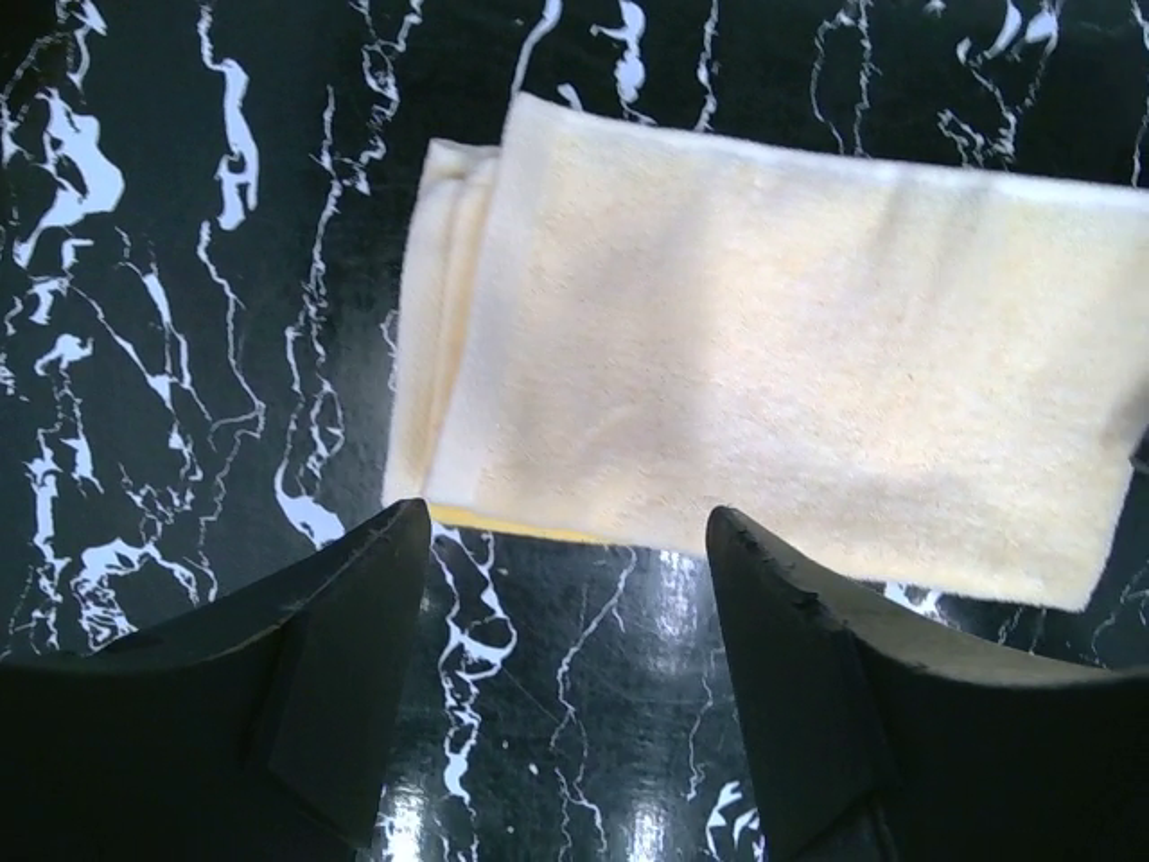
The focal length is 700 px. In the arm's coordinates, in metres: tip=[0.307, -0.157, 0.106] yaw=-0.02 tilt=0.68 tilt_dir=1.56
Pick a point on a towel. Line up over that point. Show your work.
Towel: at (665, 324)
Spot straight below the gripper: (572, 460)
Gap right in the image: about 0.028 m
Gap up in the image: about 0.041 m
Image right, in the arm's axes = (cos(yaw), sin(yaw)) = (cos(-0.02), sin(-0.02)) = (1.000, -0.020)
Image up, in the arm's axes = (-sin(yaw), cos(yaw)) = (0.020, 1.000)
Move = gap right * image right + gap up * image up = 0.028 * (1.000, -0.020) + 0.041 * (0.020, 1.000) = (0.029, 0.040) m
New position = tip + move = (0.307, -0.157) + (0.029, 0.040) = (0.336, -0.117) m
Length of the move = sqrt(0.029^2 + 0.040^2) = 0.049 m
Lined up before moving (within 0.02 m)? 0.049 >= 0.02, so no
